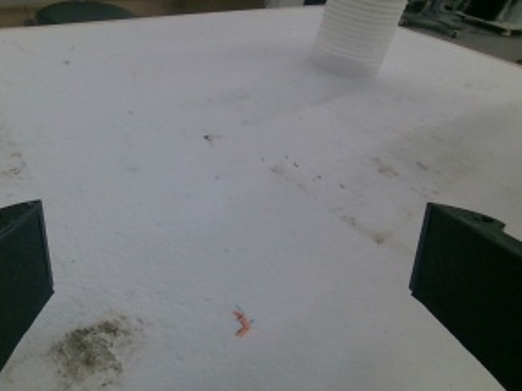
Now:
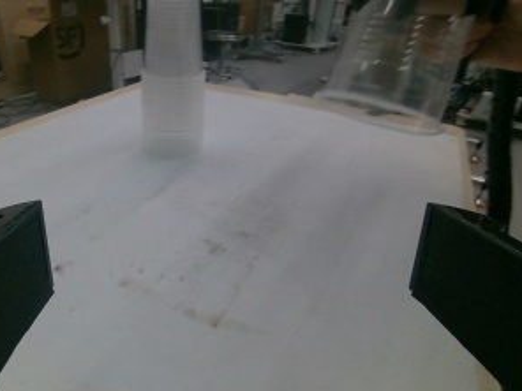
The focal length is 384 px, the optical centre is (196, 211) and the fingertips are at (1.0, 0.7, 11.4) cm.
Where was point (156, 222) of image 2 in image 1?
[317, 127]
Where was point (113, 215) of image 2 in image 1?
[270, 109]
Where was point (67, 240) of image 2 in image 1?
[220, 116]
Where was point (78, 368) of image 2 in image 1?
[219, 229]
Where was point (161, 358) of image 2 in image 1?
[312, 251]
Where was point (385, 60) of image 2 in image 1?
out of view
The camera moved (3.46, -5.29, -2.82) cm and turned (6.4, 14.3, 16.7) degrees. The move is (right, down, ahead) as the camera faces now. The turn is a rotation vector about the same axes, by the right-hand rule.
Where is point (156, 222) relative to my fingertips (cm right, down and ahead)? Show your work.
Same point in image 1: (317, 127)
Lens distortion: small
With the camera's turn undone = (317, 127) rotated by (-6.4, -14.3, -16.7) degrees = (196, 157)
Shift in y = 157 - 222 = -65 px
Pixels from centre = 157 - 211 = -54 px
Depth = (focal length · move down - pixels from centre · move ahead) / shift = (384 · (-5.29) - (-54) · (-2.82)) / (-65) = (-2031.36 - 152.28) / (-65) = -2183.64 / (-65) = 33.6 cm
Right of the camera = (x - centre x) · depth / focal length = (156 - 196) · 33.6 / 384 = -3.5 cm
Down from the camera = (y - centre y) · depth / focal length = (222 - 211) · 33.6 / 384 = 1.0 cm
From the fingertips = (right, down, depth) - fingertips = (-3.5, 1.0, 33.6) - (1.0, 0.7, 11.4) = (-4.5, 0.3, 22.2) cm
Is that point where the fingertips would close? no
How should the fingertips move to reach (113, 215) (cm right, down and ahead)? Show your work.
Same point in image 1: (270, 109)
Lens distortion: small
With the camera's turn undone = (270, 109) rotated by (-6.4, -14.3, -16.7) degrees = (149, 151)
Shift in y = 151 - 215 = -64 px
Pixels from centre = 151 - 211 = -60 px
Depth = (focal length · move down - pixels from centre · move ahead) / shift = (384 · (-5.29) - (-60) · (-2.82)) / (-64) = (-2031.36 - 169.2) / (-64) = -2200.56 / (-64) = 34.4 cm
Right of the camera = (x - centre x) · depth / focal length = (113 - 196) · 34.4 / 384 = -7.4 cm
Down from the camera = (y - centre y) · depth / focal length = (215 - 211) · 34.4 / 384 = 0.4 cm
From the fingertips = (right, down, depth) - fingertips = (-7.4, 0.4, 34.4) - (1.0, 0.7, 11.4) = (-8.4, -0.3, 23.0) cm
Is that point where the fingertips would close? no
